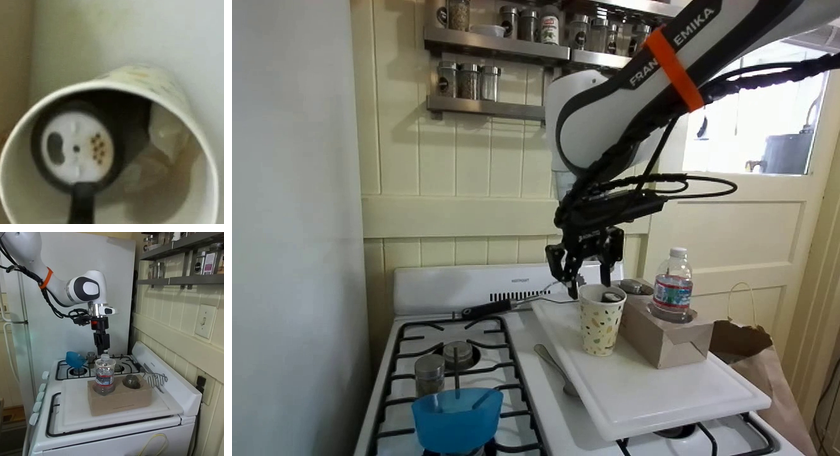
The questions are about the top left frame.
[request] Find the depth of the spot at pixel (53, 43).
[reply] 28.4 cm
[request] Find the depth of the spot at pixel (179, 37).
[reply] 27.3 cm
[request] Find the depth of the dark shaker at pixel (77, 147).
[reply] 18.5 cm
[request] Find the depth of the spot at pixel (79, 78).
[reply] 28.7 cm
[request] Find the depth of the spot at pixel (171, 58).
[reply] 27.7 cm
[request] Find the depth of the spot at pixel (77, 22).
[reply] 27.9 cm
